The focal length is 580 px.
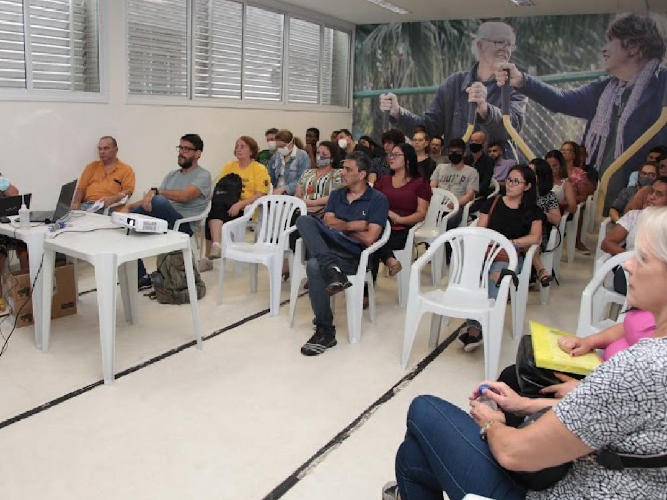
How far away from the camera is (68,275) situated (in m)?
3.74

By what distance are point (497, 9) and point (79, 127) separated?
556cm

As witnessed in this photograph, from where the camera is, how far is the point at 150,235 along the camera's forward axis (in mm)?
3298

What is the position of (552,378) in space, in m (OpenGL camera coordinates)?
(0.68, -0.40, -1.85)

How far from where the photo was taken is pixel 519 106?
847 cm

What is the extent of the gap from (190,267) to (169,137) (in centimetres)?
316

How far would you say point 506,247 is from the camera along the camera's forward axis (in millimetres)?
3256

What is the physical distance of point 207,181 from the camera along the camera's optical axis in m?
4.72

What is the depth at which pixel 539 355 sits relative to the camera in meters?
1.85

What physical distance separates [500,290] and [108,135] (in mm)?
3787

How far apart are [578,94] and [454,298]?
20.0 ft

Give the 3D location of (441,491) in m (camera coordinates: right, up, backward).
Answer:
(0.30, -0.67, -1.63)

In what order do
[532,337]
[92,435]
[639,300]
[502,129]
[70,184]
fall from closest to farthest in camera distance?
[639,300] < [532,337] < [92,435] < [70,184] < [502,129]

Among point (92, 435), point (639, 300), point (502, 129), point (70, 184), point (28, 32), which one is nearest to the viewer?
point (639, 300)

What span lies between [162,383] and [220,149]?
4.26m

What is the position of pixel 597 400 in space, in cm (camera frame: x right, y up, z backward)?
(51, -29, -115)

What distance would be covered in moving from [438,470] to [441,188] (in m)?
4.02

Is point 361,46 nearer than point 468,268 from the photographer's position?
No

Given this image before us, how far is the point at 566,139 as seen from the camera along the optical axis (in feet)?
27.1

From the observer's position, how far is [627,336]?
193cm

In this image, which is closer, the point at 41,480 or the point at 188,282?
the point at 41,480

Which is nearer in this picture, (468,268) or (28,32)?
(468,268)

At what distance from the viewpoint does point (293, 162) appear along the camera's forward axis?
5776 millimetres
